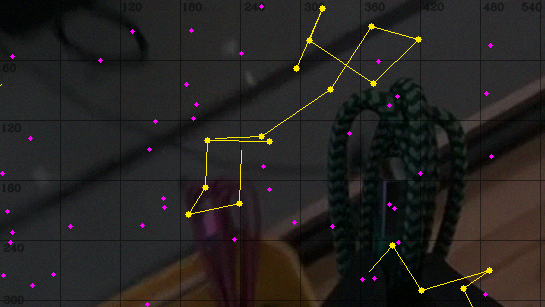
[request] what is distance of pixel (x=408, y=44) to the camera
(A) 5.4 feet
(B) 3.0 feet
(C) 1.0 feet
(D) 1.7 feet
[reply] (A) 5.4 feet
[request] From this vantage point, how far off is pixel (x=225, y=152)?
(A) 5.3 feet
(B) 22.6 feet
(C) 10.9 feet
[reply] (A) 5.3 feet
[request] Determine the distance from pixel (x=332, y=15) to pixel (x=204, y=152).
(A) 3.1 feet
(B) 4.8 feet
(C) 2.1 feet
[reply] (C) 2.1 feet
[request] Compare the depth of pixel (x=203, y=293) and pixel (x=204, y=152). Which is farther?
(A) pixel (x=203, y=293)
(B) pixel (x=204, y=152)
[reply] (B) pixel (x=204, y=152)
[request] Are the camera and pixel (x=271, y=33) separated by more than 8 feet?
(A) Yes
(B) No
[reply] (B) No
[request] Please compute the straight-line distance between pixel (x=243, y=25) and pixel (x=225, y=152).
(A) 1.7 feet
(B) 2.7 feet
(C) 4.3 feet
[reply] (A) 1.7 feet
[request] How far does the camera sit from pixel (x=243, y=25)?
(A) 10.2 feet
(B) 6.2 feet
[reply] (B) 6.2 feet
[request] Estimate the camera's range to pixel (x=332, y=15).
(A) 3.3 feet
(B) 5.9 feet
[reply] (B) 5.9 feet
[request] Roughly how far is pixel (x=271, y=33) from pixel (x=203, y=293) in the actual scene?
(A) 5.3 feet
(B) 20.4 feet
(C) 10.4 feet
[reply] (A) 5.3 feet
